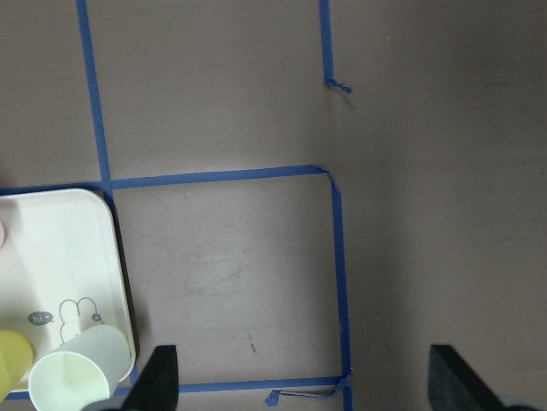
Q1. Need depth of point <363, 117> from the camera. (in inches) Round it. Number only.
A1. 15

Q2. Need depth of point <449, 189> from the camera. (in inches) Round it. Number only.
A2. 16

Q3. Need depth of point <413, 376> from the camera. (in inches) Round it. Number only.
A3. 17

